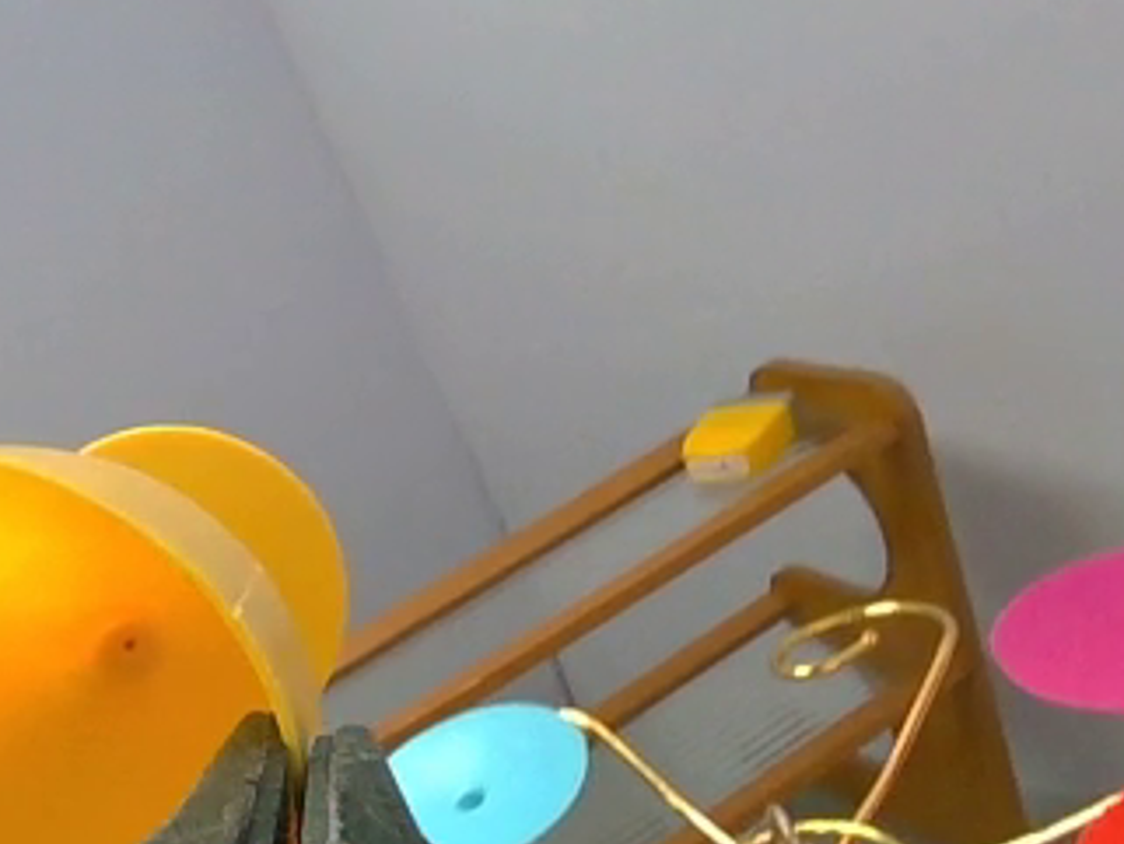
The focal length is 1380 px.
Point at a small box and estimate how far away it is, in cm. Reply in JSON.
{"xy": [737, 439], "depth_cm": 63.4}
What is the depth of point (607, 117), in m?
0.743
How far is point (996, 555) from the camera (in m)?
0.740
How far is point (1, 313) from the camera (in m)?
0.773
